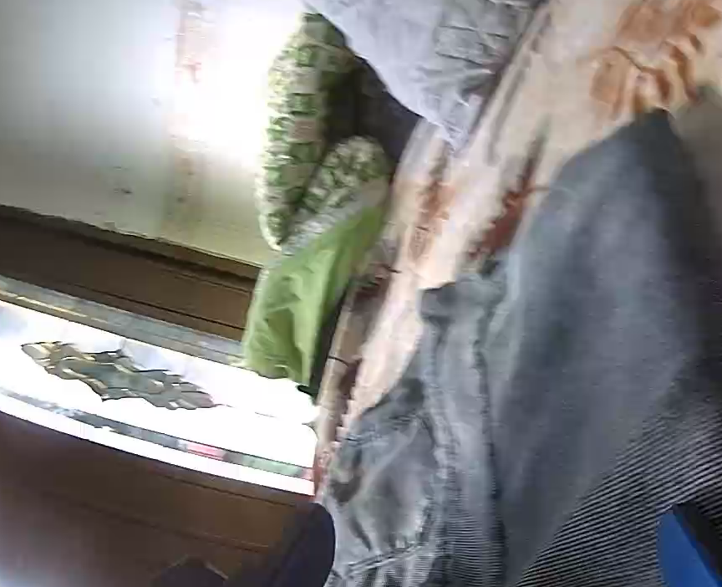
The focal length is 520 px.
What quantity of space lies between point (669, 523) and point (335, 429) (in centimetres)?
67.6

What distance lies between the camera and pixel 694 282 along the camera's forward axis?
0.12 meters

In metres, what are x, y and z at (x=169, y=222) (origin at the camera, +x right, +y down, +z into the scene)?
(-0.572, -0.217, 1.440)

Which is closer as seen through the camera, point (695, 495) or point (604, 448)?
point (695, 495)

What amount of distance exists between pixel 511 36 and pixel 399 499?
43.6 centimetres

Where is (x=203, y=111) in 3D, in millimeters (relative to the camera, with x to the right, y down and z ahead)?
(-397, -438, 1154)

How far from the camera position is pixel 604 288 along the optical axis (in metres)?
0.15

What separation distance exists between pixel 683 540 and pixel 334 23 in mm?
715

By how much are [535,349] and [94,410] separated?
3.989 ft

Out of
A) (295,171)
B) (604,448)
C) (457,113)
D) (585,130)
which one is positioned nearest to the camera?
(604,448)

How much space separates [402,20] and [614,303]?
18.13 inches

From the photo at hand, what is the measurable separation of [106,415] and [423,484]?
1.08 metres

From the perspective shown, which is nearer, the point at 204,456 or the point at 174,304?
the point at 204,456

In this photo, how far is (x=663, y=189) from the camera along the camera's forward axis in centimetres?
14.0

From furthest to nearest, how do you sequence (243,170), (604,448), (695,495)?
(243,170)
(604,448)
(695,495)

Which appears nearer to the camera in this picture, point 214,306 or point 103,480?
point 103,480

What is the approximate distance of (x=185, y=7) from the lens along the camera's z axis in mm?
937

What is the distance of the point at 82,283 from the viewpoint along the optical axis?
1.28 m

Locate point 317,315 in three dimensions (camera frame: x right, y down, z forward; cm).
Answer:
(-6.7, 3.3, 79.5)

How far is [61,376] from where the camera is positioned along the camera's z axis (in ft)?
3.74

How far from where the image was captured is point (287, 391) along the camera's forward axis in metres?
1.30

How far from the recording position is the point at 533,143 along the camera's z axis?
0.35m

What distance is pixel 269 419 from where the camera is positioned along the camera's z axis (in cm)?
124.2
